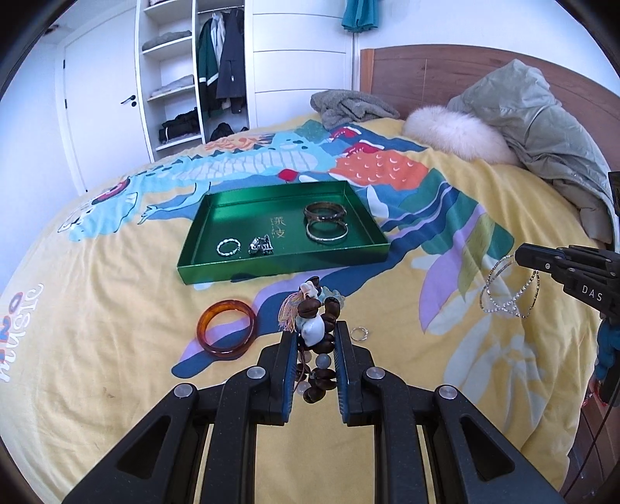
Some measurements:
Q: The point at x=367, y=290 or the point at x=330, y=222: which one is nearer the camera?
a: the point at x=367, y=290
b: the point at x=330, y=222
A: a: the point at x=367, y=290
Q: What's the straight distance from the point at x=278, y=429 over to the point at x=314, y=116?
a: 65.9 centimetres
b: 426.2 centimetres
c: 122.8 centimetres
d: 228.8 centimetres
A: c: 122.8 centimetres
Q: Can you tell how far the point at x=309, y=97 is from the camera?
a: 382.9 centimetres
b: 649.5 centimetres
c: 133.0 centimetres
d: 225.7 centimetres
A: c: 133.0 centimetres
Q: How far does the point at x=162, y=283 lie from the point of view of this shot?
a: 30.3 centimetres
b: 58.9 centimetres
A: a: 30.3 centimetres
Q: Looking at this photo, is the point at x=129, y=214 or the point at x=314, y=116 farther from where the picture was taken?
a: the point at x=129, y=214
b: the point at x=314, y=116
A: b: the point at x=314, y=116
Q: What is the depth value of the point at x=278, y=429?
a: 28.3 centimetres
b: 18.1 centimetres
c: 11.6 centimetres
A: b: 18.1 centimetres
